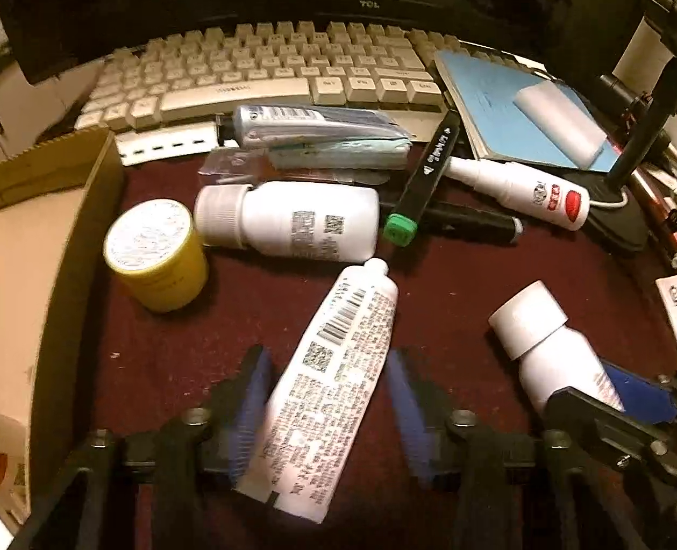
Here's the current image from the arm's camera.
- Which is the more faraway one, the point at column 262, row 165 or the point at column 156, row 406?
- the point at column 262, row 165
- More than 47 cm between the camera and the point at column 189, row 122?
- No
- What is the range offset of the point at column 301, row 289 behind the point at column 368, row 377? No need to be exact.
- By about 3 cm.
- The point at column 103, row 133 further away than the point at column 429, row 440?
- Yes
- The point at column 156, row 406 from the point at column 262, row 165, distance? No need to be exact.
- Close to 13 cm.
